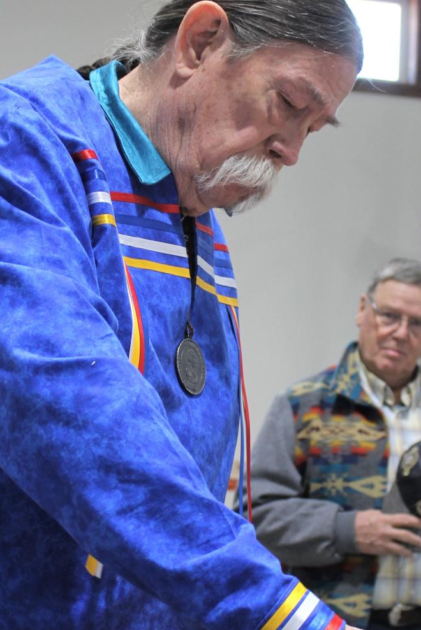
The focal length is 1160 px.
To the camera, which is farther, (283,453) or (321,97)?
(283,453)

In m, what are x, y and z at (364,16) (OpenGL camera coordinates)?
(0.81, 1.57, -6.21)

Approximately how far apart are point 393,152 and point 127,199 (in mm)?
5352

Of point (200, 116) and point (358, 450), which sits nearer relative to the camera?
point (200, 116)

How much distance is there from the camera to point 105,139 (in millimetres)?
1147

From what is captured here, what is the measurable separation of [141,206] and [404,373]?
1.84 m

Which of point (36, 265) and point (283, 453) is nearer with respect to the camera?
point (36, 265)

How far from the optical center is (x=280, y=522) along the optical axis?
264 cm

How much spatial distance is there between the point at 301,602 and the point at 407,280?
2236 mm

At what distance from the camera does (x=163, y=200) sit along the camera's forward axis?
1.19 m

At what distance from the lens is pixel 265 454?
280cm

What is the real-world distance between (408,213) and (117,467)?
5623 millimetres

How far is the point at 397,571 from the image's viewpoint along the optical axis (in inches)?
101

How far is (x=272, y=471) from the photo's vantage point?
2.76m

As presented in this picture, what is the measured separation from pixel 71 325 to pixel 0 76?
5.23m

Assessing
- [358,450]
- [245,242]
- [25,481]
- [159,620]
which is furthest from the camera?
[245,242]

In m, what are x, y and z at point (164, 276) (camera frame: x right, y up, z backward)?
(-0.05, 0.04, -1.15)

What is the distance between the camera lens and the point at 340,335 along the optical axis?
20.0ft

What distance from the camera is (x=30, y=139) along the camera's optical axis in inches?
39.0

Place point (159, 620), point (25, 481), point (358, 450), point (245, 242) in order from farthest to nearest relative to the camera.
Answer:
1. point (245, 242)
2. point (358, 450)
3. point (159, 620)
4. point (25, 481)

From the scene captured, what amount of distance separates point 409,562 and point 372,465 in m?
0.28

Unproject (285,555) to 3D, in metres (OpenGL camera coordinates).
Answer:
(0.17, -0.55, -2.62)

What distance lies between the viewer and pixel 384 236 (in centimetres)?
624
